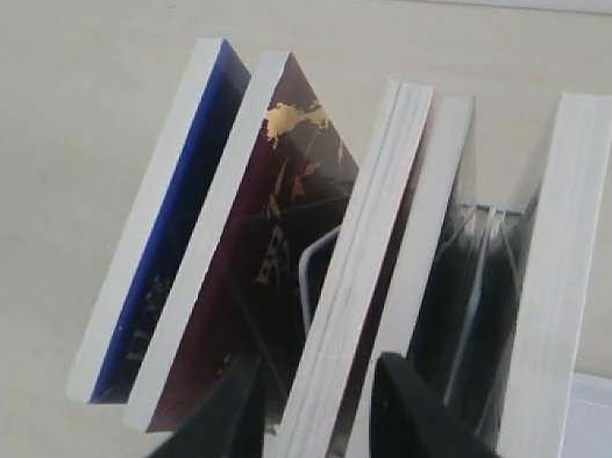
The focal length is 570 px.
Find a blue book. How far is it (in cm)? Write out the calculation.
Location: (191, 142)
Opposite edges: (92, 403), (229, 44)
Size in pixels = √((229 - 92)² + (403 - 44)²) = 384 px
Real size ≈ 14.1 cm
Depth = focal length × real size / size in pixels = 570 × 14.1 / 384 = 20.9 cm
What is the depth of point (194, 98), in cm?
21.8
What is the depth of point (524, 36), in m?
0.420
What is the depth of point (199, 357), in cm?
20.4
